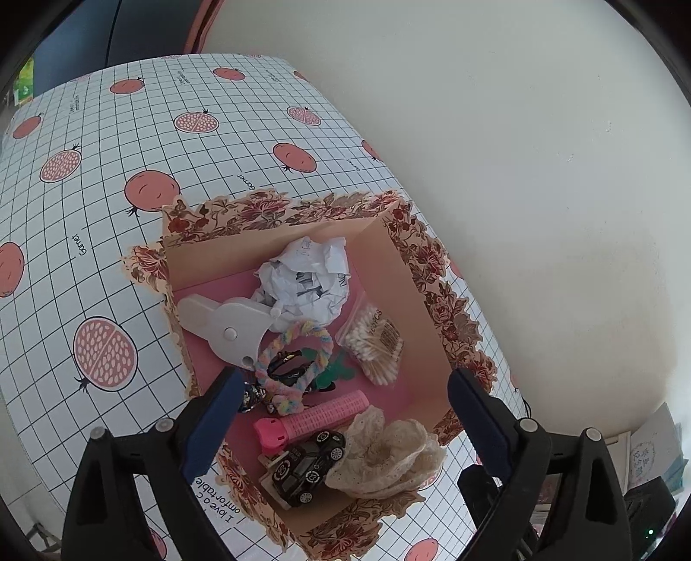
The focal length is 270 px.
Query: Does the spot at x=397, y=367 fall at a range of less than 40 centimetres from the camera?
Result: yes
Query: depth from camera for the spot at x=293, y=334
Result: 22.2 centimetres
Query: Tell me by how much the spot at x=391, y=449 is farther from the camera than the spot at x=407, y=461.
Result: 2.6 centimetres
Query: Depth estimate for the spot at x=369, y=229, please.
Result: 30.0 centimetres
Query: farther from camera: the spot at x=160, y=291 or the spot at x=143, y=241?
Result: the spot at x=143, y=241
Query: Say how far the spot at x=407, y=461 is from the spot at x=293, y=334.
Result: 13.7 centimetres
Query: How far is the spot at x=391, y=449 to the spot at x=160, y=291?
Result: 18.8 centimetres
